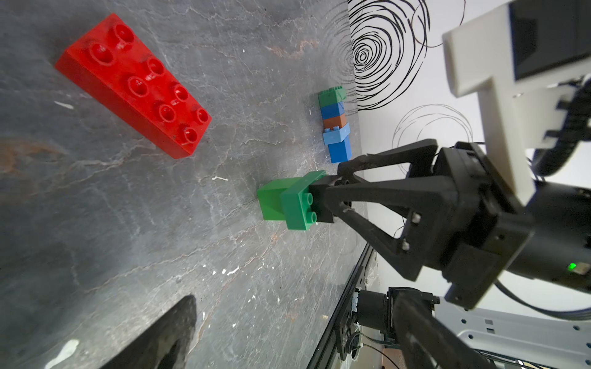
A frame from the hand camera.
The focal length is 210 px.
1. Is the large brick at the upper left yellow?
No, the large brick at the upper left is red.
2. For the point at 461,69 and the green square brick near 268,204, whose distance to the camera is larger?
green square brick near 268,204
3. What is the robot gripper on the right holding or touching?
Its fingers are at a green toy brick, which they seem to be gripping.
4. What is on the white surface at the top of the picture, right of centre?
A black pattern of concentric rings
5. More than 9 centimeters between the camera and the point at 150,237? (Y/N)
Y
